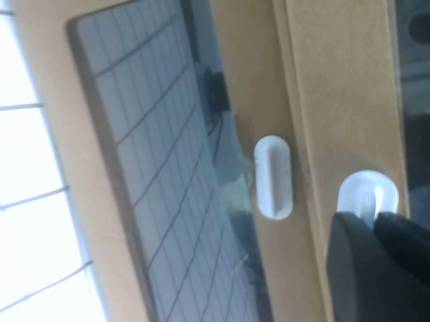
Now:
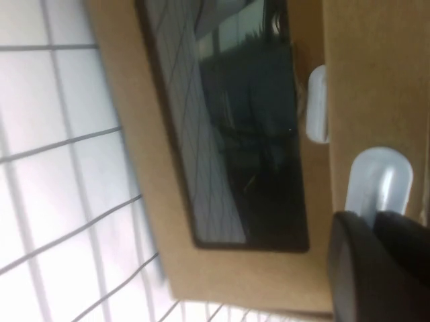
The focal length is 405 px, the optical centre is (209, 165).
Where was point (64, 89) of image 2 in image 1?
out of view
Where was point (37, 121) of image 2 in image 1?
out of view
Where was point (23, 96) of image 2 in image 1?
out of view
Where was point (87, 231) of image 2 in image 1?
out of view
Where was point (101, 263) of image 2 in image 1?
out of view
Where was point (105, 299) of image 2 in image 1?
out of view
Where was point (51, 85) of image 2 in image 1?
out of view
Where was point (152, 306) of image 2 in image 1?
out of view
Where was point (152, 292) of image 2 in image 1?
out of view
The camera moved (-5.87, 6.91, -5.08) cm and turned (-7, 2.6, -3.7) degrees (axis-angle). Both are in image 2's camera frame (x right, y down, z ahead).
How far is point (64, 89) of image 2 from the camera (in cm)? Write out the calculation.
Match in image 1: out of view, so can't triangulate
Depth ≈ 21.8 cm
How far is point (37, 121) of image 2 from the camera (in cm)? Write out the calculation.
Match in image 1: out of view, so can't triangulate
Depth ≈ 20.2 cm
